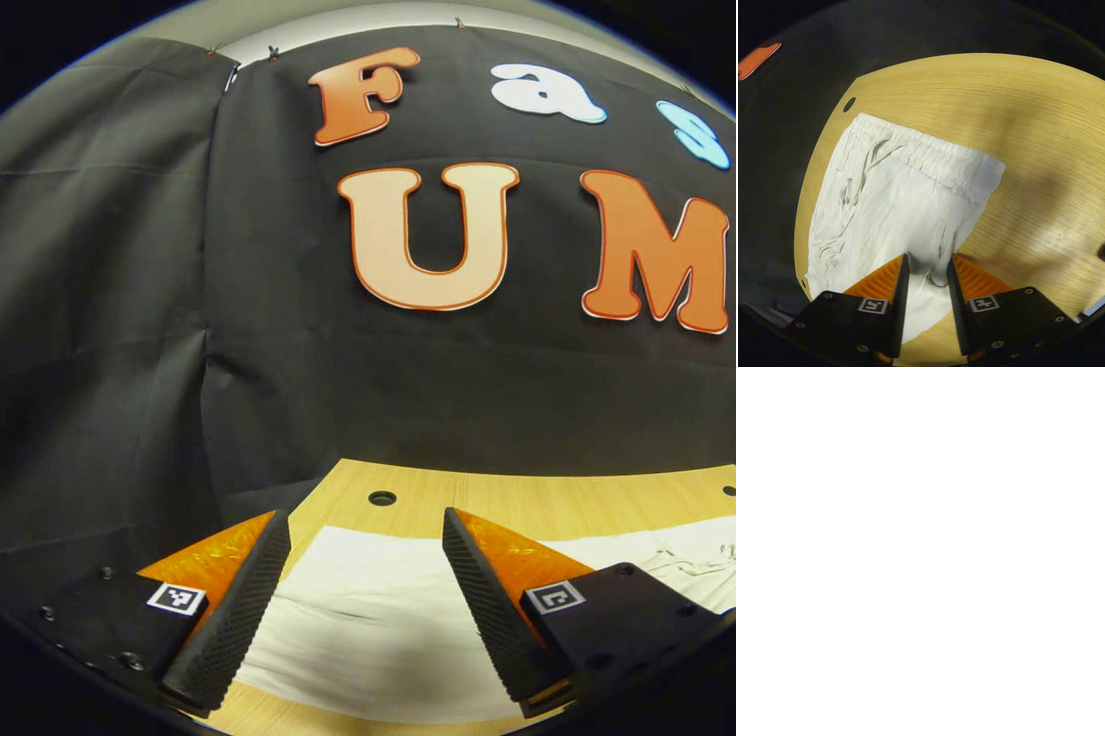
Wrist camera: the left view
**Guess how far the spot at pixel x=184, y=309 is from the lens. Answer in centimetres.**
59.7

**the depth at the spot at pixel x=407, y=545? Answer in centimetres.**
46.5

**how far away is the spot at pixel x=249, y=328 from the camera in this shot
Answer in centimetres.**
64.4

